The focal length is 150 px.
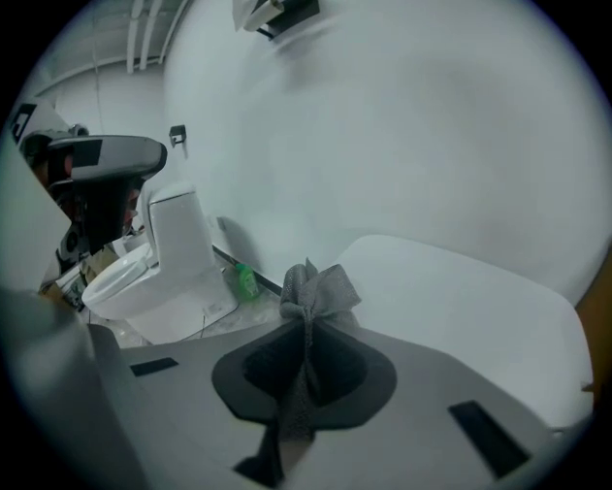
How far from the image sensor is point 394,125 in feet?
0.62

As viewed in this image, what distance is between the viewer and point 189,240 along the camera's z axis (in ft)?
1.61

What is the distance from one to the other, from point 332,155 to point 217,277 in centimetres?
72.1

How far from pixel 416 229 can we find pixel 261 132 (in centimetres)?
50.1

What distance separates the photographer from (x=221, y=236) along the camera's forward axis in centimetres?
102.0

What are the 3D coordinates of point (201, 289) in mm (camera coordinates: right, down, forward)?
(-508, 217, 607)

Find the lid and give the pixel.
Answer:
(461,308)

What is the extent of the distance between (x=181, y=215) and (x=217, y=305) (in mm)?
499

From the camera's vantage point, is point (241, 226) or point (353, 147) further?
point (241, 226)

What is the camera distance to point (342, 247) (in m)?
0.39

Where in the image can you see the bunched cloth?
[315,290]

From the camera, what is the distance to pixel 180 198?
428mm

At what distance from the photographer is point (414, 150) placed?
19.0 centimetres

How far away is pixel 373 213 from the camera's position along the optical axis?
296 millimetres

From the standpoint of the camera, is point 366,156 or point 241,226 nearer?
point 366,156

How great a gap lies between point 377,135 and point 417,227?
191mm

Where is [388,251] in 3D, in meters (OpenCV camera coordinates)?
(0.119, 0.010, 0.195)

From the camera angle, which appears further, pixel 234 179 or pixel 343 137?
pixel 234 179

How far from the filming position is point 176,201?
1.365ft
